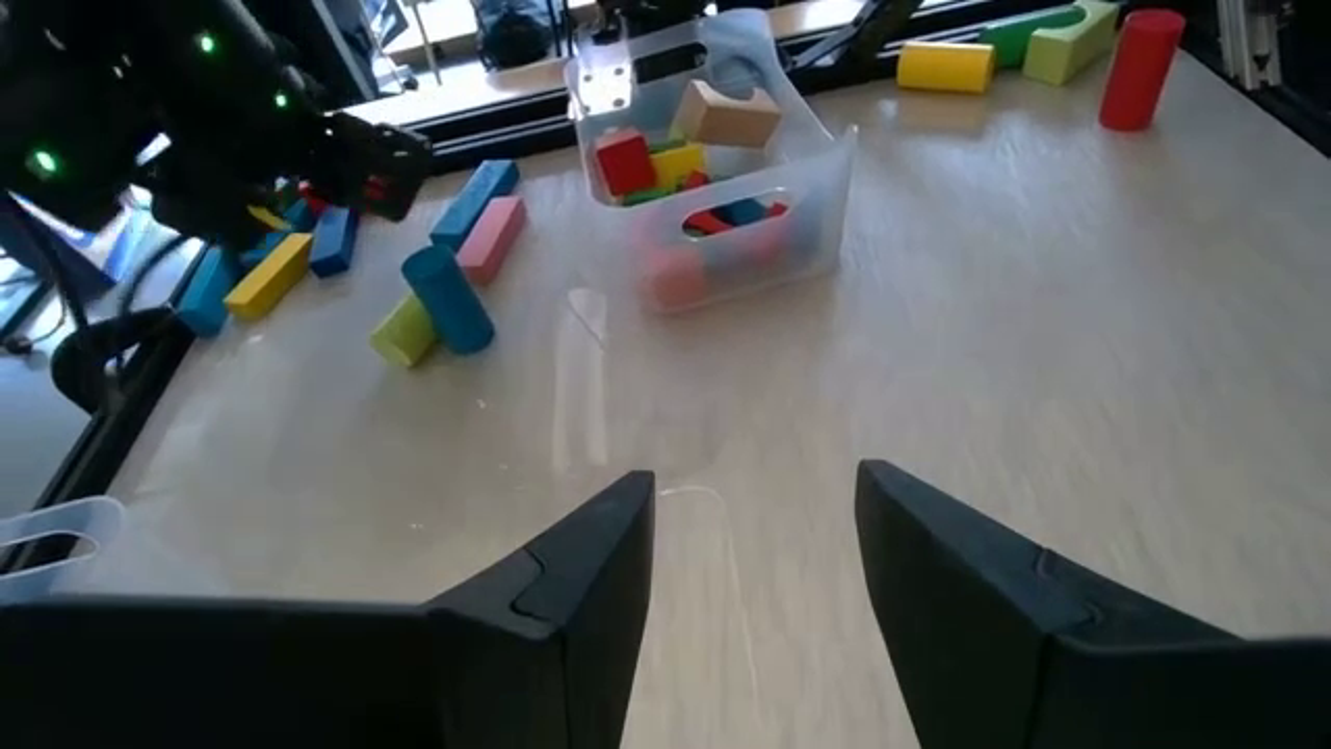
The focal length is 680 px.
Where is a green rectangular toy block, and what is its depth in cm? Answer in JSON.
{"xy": [1065, 48], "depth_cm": 44.5}
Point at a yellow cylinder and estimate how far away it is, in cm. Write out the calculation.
Position in the image: (941, 65)
Opposite edges: (899, 65), (993, 69)
Apparent size = sqrt((993 - 899)**2 + (69 - 65)**2) = 94 px
Real size ~ 6.3 cm
Depth = focal length * real size / apparent size = 680 * 6.3 / 94 = 45.6 cm
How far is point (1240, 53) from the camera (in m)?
0.43
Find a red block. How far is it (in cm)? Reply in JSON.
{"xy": [483, 252], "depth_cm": 44.0}
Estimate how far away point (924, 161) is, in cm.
43.8
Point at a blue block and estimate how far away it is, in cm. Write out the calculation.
Position in the image: (464, 329)
Opposite edges: (420, 250), (476, 350)
Apparent size = sqrt((476 - 420)**2 + (350 - 250)**2) = 115 px
Real size ~ 6.5 cm
Depth = focal length * real size / apparent size = 680 * 6.5 / 115 = 38.4 cm
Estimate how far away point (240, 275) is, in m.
0.50
